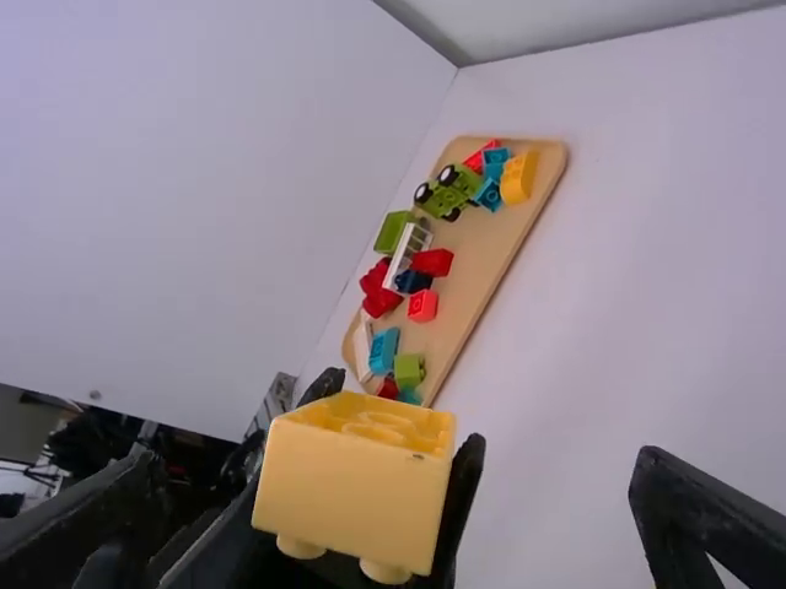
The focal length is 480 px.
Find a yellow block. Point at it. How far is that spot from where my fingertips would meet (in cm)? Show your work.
Where the fingertips would meet: at (398, 476), depth ≈ 9.5 cm
Yellow block: at (356, 466), depth ≈ 7.7 cm
Forward = object depth - fingertip depth = 7.7 - 9.5 = -1.8 cm
Right of the fingertips ≈ -0.7 cm
Down from the fingertips ≈ -0.8 cm
Total distance = √(forward² + right² + down²) = √((-1.8)² + (-0.7)² + (-0.8)²) = 2.1 cm
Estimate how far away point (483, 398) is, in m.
0.477
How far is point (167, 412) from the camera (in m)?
0.835
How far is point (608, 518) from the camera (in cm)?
33.3
